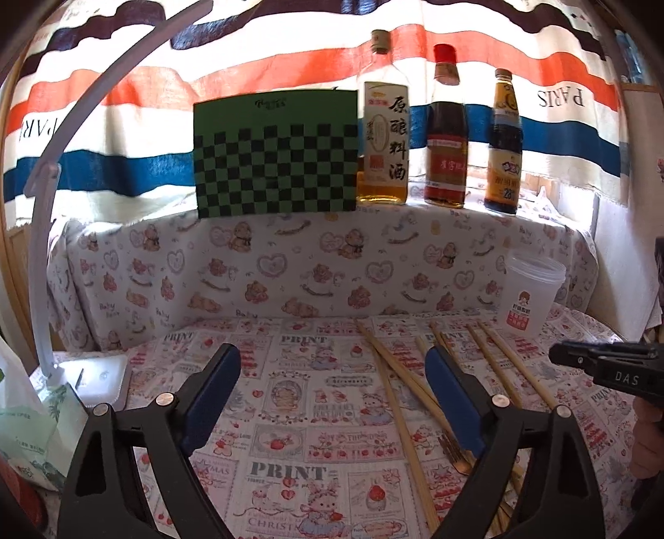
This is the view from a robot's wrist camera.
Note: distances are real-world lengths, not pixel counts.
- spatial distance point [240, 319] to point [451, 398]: 29.8 centimeters.
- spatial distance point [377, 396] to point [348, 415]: 3.4 centimeters.
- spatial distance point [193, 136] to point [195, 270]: 16.3 centimeters.
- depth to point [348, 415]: 19.1 centimeters.
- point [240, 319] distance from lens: 32.5 centimeters.
